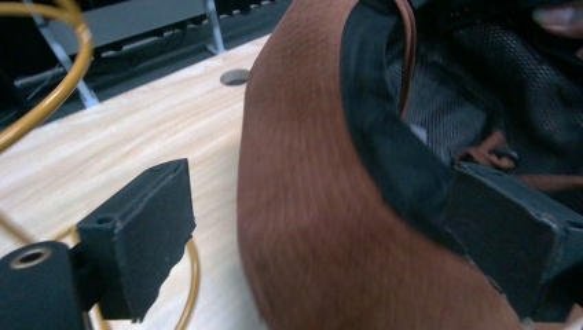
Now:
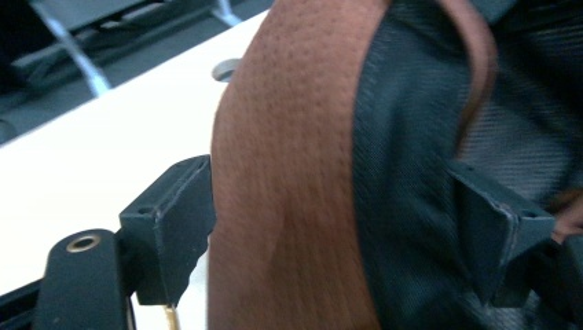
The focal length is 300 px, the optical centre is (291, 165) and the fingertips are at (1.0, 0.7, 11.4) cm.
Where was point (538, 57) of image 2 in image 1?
[459, 46]
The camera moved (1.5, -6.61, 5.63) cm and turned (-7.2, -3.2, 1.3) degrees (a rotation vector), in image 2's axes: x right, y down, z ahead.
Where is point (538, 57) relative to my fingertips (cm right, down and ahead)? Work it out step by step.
In image 1: (459, 46)
Lens distortion: small
Corrected for the turn = (459, 46) rotated by (7.2, 3.2, -1.3) degrees = (490, -10)
Parallax in y = -10 − 57 = -67 px
Pixels from centre = -10 − 165 = -175 px
Depth = (focal length × move down − pixels from centre × move ahead) / parallax = (300 × (-6.61) − (-175) × 5.63) / (-67) = (-1983 − (-985.25)) / (-67) = -997.75 / (-67) = 14.9 cm
Right of the camera ≈ 12.4 cm
Down from the camera ≈ -5.5 cm
Offset = (right, down, depth) − fingertips = (12.4, -5.5, 14.9) − (1.0, 0.7, 11.4) = (11.4, -6.2, 3.5) cm
Would the fingertips close on that exact spot? no
